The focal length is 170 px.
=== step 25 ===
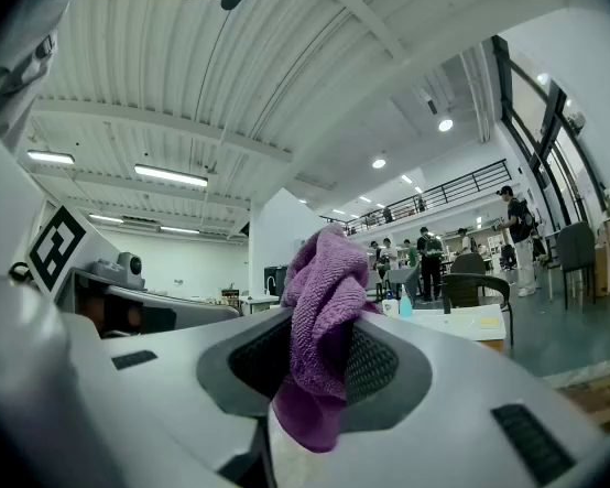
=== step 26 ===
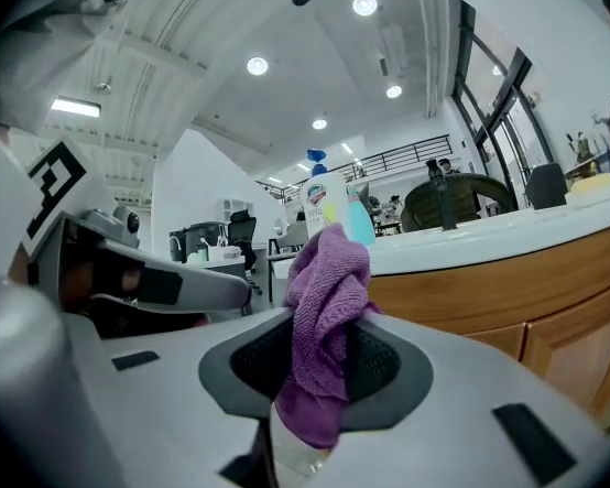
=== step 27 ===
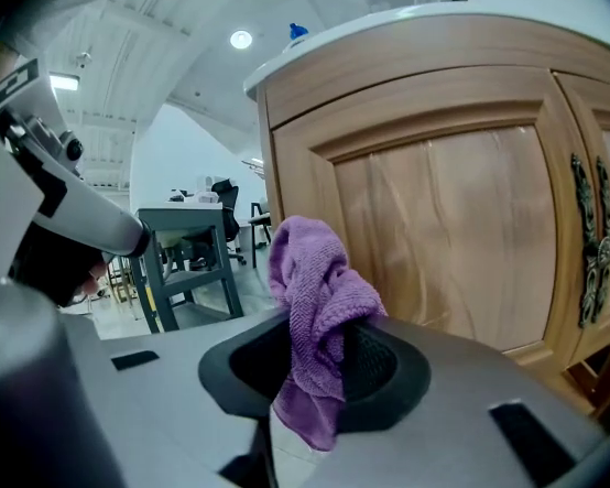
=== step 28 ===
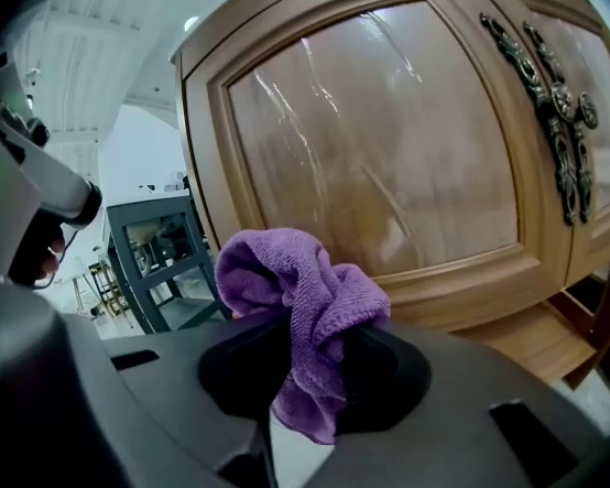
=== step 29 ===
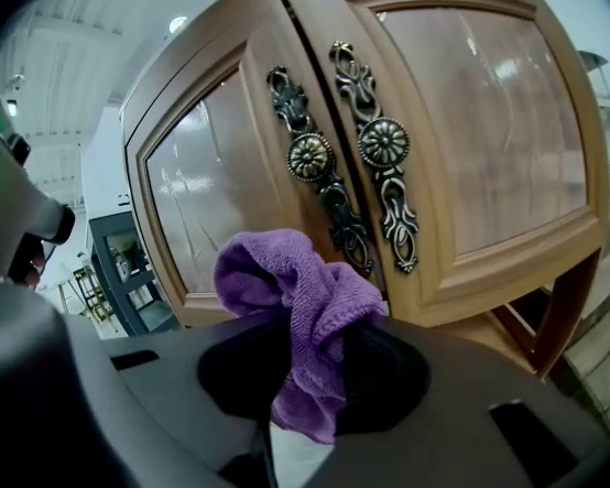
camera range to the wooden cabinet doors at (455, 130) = 0.06 meters
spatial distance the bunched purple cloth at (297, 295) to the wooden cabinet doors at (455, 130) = 0.13 meters
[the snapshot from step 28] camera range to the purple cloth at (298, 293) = 0.08 meters
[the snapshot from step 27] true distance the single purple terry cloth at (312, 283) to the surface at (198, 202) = 0.86 meters
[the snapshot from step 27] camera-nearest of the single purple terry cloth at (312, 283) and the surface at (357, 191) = the single purple terry cloth at (312, 283)
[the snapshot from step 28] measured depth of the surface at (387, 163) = 0.08 meters
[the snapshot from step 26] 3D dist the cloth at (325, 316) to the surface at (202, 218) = 3.78 meters
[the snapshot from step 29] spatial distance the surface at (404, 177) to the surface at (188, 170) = 0.18 meters
